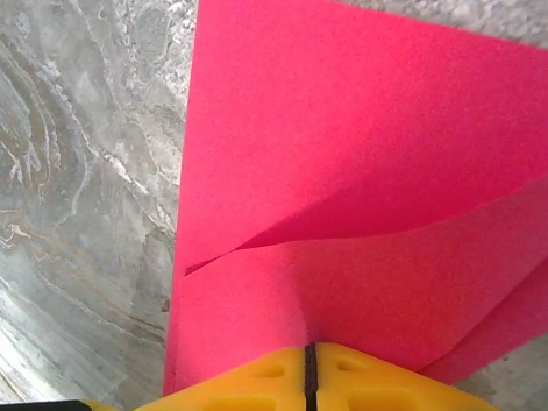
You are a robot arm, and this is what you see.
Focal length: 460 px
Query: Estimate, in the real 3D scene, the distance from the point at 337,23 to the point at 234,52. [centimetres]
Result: I get 2.2 cm.
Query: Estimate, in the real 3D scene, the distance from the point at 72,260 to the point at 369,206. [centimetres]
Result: I get 10.4 cm.
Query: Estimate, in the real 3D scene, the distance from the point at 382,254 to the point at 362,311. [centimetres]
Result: I get 1.3 cm.
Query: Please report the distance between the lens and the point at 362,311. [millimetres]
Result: Looks like 84 mm.
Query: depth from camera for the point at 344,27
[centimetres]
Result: I'd estimate 7.1 cm.
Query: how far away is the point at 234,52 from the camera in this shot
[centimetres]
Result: Approximately 8.6 cm.
